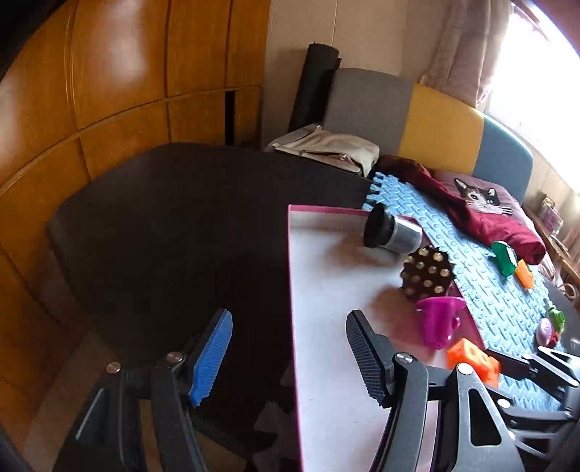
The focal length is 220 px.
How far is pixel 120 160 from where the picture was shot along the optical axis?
551 mm

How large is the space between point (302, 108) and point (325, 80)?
0.20 meters

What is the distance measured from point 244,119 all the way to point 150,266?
1178 millimetres

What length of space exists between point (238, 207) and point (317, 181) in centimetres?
17.0

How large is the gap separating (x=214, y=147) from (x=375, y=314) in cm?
59.6

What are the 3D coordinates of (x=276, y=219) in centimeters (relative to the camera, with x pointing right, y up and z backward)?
(-1.7, 4.9, -32.0)

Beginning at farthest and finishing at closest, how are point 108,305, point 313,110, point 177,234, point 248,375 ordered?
point 313,110
point 177,234
point 108,305
point 248,375

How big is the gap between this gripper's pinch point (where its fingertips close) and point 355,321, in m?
0.04

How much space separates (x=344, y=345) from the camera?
0.18 meters

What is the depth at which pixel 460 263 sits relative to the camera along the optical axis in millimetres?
274

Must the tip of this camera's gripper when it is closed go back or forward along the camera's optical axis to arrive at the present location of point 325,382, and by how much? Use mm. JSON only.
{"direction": "forward", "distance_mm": 22}

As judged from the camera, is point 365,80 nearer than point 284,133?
Yes

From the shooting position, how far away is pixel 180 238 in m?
0.28

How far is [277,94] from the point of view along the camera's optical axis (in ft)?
3.76

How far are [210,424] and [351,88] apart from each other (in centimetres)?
117.5

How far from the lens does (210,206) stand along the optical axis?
342 millimetres

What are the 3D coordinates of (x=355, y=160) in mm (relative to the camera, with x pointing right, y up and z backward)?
(186, 255, -555)

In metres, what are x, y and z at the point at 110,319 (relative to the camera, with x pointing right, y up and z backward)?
(-0.198, -0.073, -0.183)

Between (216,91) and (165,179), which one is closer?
(165,179)

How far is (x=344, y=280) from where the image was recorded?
22.9 centimetres

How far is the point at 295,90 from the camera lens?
1095 mm

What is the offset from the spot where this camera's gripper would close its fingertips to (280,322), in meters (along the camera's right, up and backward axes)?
(-0.007, -0.030, -0.072)

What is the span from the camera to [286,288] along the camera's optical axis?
232mm

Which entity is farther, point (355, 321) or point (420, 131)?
point (420, 131)

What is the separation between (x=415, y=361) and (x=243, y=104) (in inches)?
53.00

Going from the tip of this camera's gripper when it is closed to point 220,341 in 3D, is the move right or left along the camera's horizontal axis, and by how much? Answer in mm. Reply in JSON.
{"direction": "left", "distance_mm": 32}

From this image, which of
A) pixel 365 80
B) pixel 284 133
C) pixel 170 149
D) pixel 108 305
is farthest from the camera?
pixel 284 133
